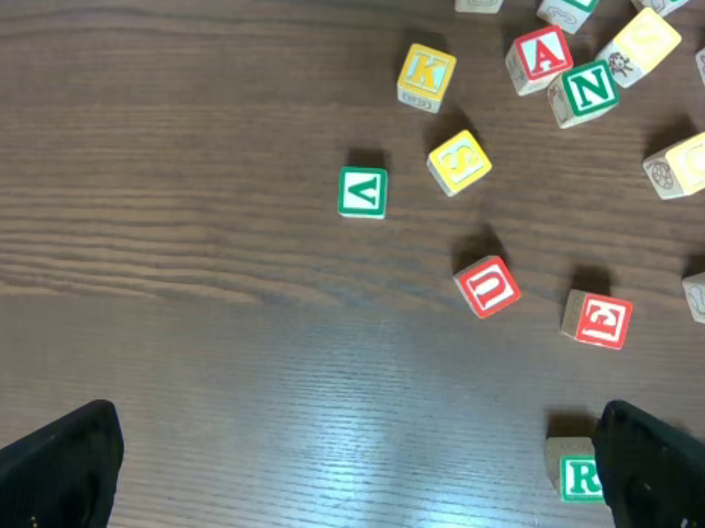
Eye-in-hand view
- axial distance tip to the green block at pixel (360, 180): 24 cm.
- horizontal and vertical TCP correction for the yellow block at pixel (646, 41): Right 18 cm, up 6 cm.
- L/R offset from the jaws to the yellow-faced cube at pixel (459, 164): Right 7 cm.
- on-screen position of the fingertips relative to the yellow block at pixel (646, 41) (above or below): Below.
